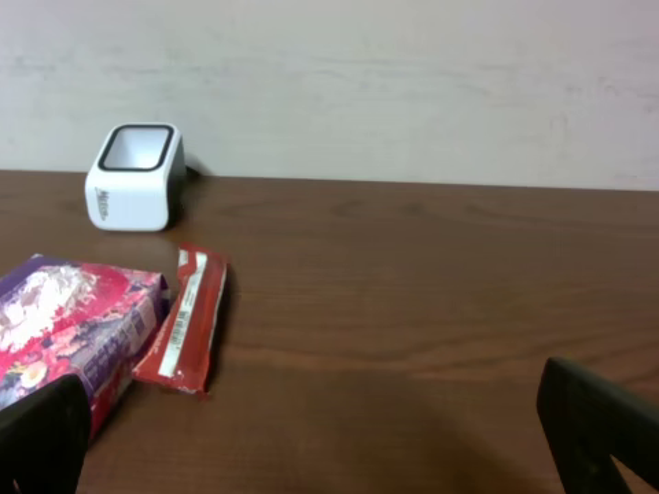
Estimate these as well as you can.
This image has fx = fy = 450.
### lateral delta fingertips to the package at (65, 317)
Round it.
Left 6 in.

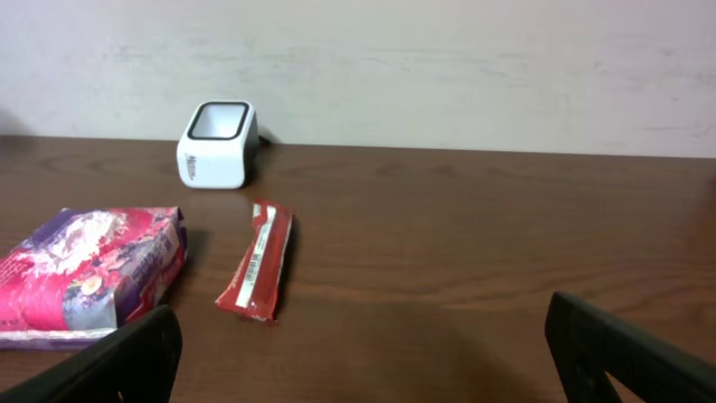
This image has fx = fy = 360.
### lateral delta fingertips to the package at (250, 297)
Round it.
Left 3 in.

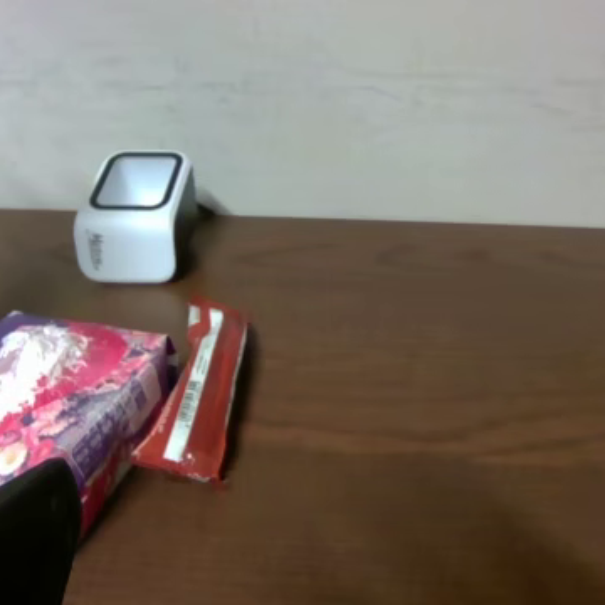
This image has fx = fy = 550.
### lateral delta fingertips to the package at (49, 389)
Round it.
Left 6 in.

